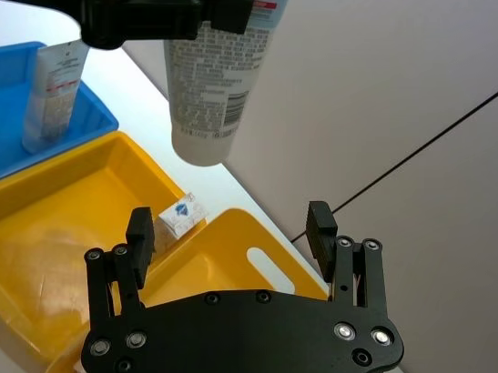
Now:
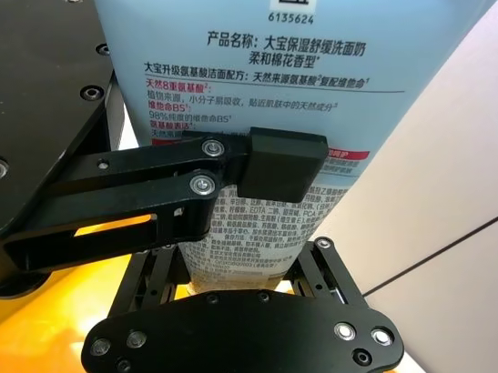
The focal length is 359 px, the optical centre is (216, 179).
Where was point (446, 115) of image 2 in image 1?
[359, 89]
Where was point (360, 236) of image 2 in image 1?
[295, 187]
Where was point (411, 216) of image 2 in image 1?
[332, 169]
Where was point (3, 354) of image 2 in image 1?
[4, 244]
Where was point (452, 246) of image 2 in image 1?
[360, 194]
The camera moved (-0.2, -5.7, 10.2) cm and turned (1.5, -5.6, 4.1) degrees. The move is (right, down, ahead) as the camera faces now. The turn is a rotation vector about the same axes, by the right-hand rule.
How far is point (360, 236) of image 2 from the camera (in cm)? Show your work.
In image 1: (295, 187)
Lens distortion: small
With the camera's turn undone = (295, 187) rotated by (-1.5, 5.6, -4.1) degrees = (333, 190)
Parallax in y = 190 - 236 = -46 px
Pixels from centre = 190 - 179 = 11 px
Depth = (focal length · move down - pixels from centre · move ahead) / parallax = (359 · (-5.7) - 11 · 10.2) / (-46) = (-2046.3 - 112.2) / (-46) = -2158.5 / (-46) = 46.9 cm
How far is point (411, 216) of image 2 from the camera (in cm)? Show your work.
In image 1: (332, 169)
Lens distortion: small
With the camera's turn undone = (332, 169) rotated by (-1.5, 5.6, -4.1) degrees = (371, 168)
Parallax in y = 168 - 216 = -48 px
Pixels from centre = 168 - 179 = -11 px
Depth = (focal length · move down - pixels from centre · move ahead) / parallax = (359 · (-5.7) - (-11) · 10.2) / (-48) = (-2046.3 - (-112.2)) / (-48) = -1934.1 / (-48) = 40.3 cm
